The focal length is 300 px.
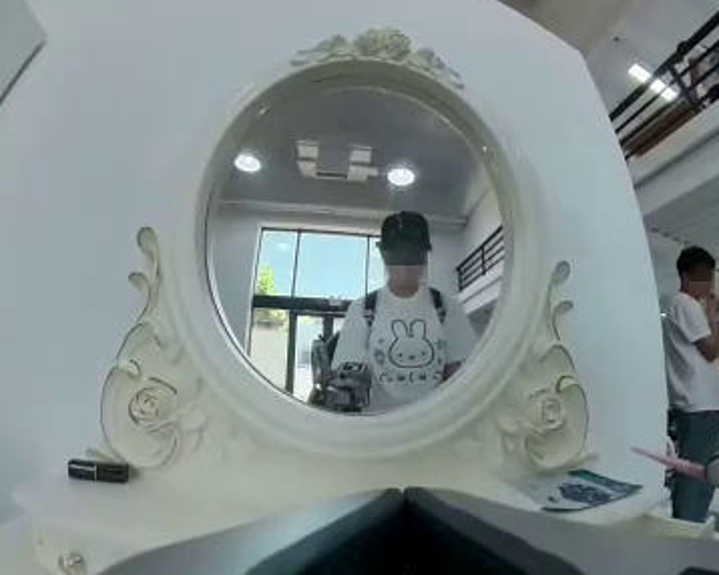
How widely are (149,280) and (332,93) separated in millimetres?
429

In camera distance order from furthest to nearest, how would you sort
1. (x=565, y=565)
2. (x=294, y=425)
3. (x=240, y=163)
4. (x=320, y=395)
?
(x=240, y=163), (x=320, y=395), (x=294, y=425), (x=565, y=565)

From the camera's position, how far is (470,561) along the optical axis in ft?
0.18

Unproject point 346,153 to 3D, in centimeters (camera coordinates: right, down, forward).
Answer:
(-2.4, -22.3, 49.9)

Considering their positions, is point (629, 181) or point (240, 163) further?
point (629, 181)

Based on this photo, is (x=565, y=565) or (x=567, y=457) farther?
(x=567, y=457)

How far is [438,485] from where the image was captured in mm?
307

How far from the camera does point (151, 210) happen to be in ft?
1.26

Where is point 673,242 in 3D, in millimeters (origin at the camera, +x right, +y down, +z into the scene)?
(3701, -704, 2554)

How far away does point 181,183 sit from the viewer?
1.285ft

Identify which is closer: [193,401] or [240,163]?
[193,401]

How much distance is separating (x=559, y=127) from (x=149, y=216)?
77.8 cm

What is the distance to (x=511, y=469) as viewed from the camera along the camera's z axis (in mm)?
316

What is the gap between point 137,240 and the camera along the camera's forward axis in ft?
1.21

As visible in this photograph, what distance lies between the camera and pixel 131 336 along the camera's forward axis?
1.108ft

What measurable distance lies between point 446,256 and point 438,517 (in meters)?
0.41

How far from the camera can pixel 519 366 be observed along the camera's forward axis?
0.35 metres

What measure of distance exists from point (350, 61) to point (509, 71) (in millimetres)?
378

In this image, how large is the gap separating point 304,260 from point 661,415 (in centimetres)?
74.3

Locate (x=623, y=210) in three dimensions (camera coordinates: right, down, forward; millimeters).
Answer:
(581, -197, 534)

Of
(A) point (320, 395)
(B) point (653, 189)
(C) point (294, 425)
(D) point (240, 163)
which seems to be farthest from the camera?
(B) point (653, 189)

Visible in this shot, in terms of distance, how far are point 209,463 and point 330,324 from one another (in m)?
0.23

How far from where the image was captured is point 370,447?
310 millimetres
